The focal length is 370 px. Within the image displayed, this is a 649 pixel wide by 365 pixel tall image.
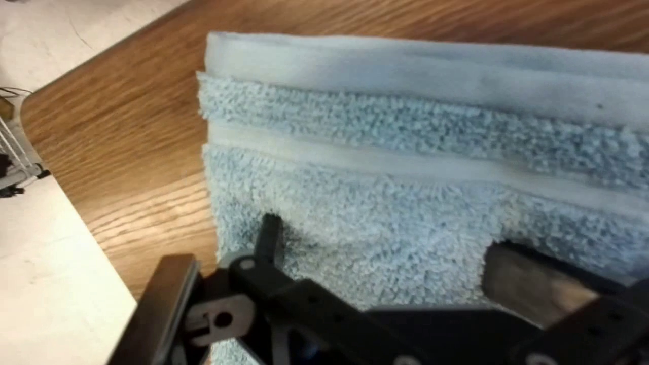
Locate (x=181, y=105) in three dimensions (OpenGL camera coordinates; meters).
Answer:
(-0.059, 0.032, -0.153)

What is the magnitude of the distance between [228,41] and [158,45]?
0.034 m

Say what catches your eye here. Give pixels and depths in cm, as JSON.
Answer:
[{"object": "towel", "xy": [365, 203], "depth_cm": 13.1}, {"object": "table", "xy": [127, 152], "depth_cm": 17.1}]

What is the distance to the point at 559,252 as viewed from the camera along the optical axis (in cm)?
12.1

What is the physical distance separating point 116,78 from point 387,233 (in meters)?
0.129

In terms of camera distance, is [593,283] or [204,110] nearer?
[593,283]

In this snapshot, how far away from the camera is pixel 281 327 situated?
90mm

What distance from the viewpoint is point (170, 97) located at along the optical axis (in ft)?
0.501

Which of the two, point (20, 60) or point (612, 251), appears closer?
point (612, 251)

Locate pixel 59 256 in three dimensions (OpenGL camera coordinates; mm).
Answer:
(-745, -205, -1044)

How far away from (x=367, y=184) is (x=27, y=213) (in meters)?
1.207

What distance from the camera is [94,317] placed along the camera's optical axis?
1.107 meters

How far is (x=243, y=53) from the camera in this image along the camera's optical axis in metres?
0.132

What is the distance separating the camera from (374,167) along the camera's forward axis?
130 millimetres

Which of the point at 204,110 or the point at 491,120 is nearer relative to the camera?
the point at 491,120

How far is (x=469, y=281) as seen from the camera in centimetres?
13.6

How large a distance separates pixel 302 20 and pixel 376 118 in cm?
4.2

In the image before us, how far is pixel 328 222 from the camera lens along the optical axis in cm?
13.8
